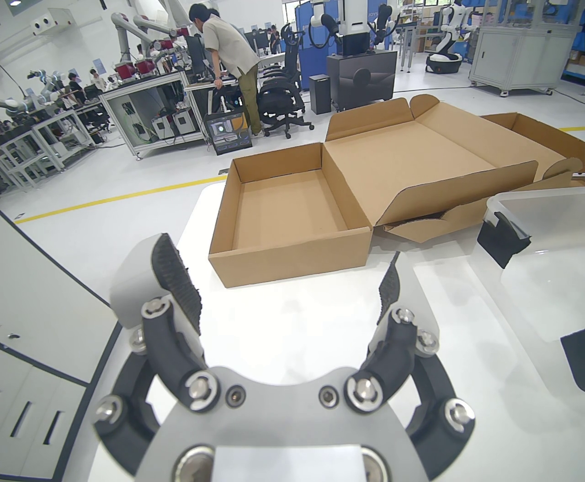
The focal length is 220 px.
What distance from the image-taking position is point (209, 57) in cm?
249.2

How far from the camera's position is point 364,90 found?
2875 millimetres

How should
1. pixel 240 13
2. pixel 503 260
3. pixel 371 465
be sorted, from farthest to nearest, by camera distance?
pixel 240 13
pixel 503 260
pixel 371 465

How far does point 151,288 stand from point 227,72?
126.60 inches

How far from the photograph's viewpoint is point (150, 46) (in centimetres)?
261.3

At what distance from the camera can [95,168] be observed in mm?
3110

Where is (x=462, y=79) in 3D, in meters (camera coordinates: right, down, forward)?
(3.231, -2.966, 3.620)

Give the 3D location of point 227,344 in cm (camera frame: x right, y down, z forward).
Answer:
(-6.6, 12.1, 25.9)

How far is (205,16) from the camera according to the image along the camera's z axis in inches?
80.32

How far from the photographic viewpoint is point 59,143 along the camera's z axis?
341.4cm

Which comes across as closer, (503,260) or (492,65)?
(503,260)

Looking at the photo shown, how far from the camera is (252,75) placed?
2429 mm

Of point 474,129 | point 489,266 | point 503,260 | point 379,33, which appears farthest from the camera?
point 379,33

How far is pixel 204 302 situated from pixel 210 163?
2.561m

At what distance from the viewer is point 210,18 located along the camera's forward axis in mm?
2036

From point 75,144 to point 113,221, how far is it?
11.189 feet

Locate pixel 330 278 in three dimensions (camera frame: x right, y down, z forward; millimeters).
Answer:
(65, 48, 302)

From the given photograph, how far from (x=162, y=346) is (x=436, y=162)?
0.428m

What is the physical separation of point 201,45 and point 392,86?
2515 millimetres

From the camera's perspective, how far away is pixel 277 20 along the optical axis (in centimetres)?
404.5

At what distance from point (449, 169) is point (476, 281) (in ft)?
0.561

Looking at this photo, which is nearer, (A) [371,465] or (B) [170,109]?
(A) [371,465]

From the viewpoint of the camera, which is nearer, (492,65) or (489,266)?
(489,266)
